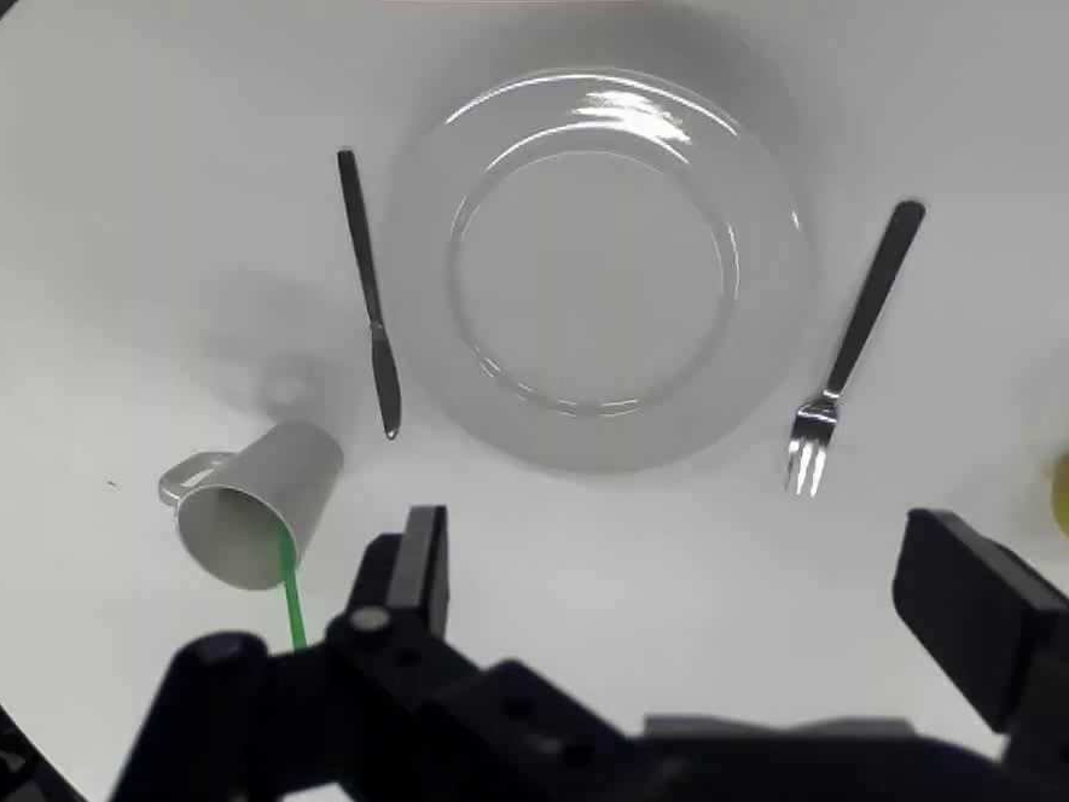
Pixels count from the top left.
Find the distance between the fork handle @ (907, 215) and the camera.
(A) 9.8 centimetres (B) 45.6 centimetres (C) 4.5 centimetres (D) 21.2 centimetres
B
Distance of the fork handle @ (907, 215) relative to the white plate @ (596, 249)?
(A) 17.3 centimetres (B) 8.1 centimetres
A
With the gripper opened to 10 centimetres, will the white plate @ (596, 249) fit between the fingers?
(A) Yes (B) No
B
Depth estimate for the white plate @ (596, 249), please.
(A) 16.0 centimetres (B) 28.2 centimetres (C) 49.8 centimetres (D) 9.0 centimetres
C
